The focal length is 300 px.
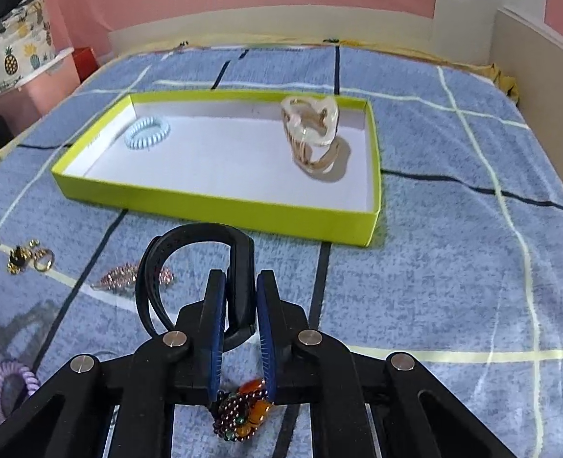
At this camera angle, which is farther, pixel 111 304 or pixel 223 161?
pixel 223 161

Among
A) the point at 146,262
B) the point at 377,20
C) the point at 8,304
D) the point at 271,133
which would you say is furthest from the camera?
the point at 377,20

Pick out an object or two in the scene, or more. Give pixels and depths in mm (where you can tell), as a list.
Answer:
- yellow-green tray (221, 208): 195 mm
- purple coil tie (12, 385)
- black bracelet (191, 262)
- light blue coil hair tie (147, 131)
- pink rhinestone clip (130, 279)
- dark bead bracelet (243, 409)

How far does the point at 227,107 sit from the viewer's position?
299 mm

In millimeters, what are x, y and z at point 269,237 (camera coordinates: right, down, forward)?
(-9, 6, 208)

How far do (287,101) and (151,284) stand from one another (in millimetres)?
207

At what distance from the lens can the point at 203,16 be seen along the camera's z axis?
116.8 centimetres

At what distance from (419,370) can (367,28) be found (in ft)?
4.631

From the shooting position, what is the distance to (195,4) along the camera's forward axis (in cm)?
111.8

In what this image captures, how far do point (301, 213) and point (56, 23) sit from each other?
2077 millimetres

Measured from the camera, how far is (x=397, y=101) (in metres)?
0.332

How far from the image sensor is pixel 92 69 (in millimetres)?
1285

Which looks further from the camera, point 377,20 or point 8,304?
point 377,20

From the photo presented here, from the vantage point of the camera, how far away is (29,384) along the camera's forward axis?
0.398ft

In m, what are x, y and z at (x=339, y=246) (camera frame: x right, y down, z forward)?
(0.039, 0.012, 0.202)

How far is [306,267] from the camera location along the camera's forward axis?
19.3cm

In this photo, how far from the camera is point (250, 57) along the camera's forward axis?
40.1 centimetres

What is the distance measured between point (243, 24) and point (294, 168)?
4.302 feet
